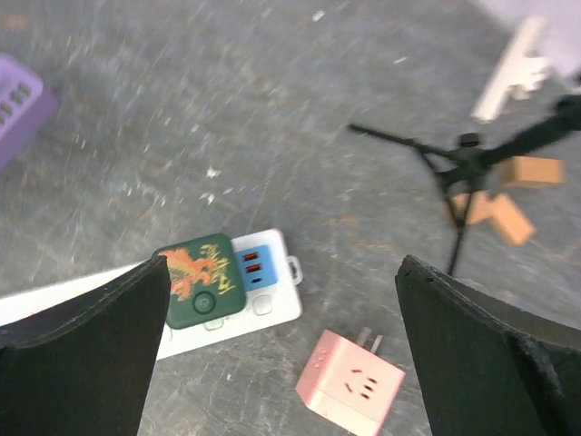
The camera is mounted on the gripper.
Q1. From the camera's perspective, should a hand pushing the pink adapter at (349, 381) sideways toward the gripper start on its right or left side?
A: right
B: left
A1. A

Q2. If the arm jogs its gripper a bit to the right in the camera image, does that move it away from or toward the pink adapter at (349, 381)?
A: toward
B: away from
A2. A

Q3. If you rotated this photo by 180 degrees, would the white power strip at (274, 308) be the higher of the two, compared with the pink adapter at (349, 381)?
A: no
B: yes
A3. A

